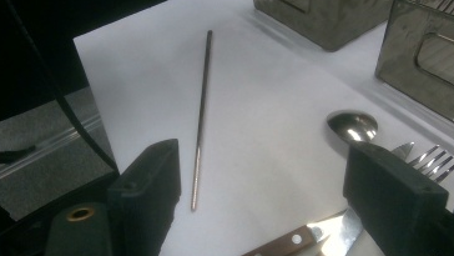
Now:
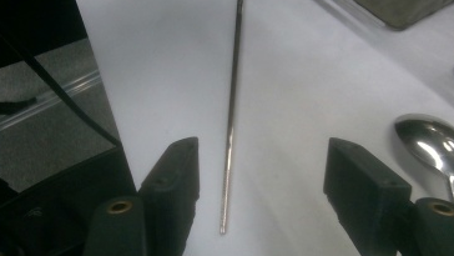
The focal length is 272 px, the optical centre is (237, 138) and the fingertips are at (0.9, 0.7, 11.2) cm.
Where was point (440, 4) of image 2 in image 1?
[362, 29]
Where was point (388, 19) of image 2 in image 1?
[323, 43]
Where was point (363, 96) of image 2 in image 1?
[305, 101]
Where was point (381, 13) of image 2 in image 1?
[317, 39]
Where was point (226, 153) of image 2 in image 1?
[196, 151]
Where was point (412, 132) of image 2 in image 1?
[341, 123]
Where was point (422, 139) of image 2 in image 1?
[351, 127]
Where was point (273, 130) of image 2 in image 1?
[234, 131]
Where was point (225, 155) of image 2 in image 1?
[195, 153]
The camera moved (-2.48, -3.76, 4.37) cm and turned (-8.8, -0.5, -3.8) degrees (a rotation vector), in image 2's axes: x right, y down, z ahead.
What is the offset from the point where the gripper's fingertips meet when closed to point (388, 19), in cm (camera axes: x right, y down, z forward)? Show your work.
Same point in image 1: (323, 43)
Lens distortion: small
Corrected for the turn = (323, 43) rotated by (8.8, 0.5, 3.8) degrees = (340, -1)
Shift in x = 340 − 388 = -48 px
Pixels from centre = 340 − 237 = 103 px
Depth = (focal length × move right − pixels from centre × move ahead) / shift = (272 × (-2.48) − 103 × 4.37) / (-48) = (-674.56 − 450.11) / (-48) = -1124.67 / (-48) = 23.4 cm
Right of the camera = (x − centre x) × depth / focal length = (388 − 237) × 23.4 / 272 = 13.0 cm
Down from the camera = (y − centre y) × depth / focal length = (19 − 138) × 23.4 / 272 = -10.2 cm
From the fingertips = (right, down, depth) − fingertips = (13.0, -10.2, 23.4) − (0.9, 0.7, 11.2) = (12.1, -10.9, 12.2) cm
Is that point where the fingertips would close? no
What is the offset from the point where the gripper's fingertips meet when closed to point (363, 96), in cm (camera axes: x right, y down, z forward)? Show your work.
Same point in image 1: (305, 101)
Lens distortion: small
Corrected for the turn = (305, 101) rotated by (8.8, 0.5, 3.8) degrees = (314, 62)
Shift in x = 314 − 363 = -49 px
Pixels from centre = 314 − 237 = 77 px
Depth = (focal length × move right − pixels from centre × move ahead) / shift = (272 × (-2.48) − 77 × 4.37) / (-49) = (-674.56 − 336.49) / (-49) = -1011.05 / (-49) = 20.6 cm
Right of the camera = (x − centre x) × depth / focal length = (363 − 237) × 20.6 / 272 = 9.5 cm
Down from the camera = (y − centre y) × depth / focal length = (96 − 138) × 20.6 / 272 = -3.2 cm
From the fingertips = (right, down, depth) − fingertips = (9.5, -3.2, 20.6) − (0.9, 0.7, 11.2) = (8.6, -3.9, 9.4) cm
Is that point where the fingertips would close? no
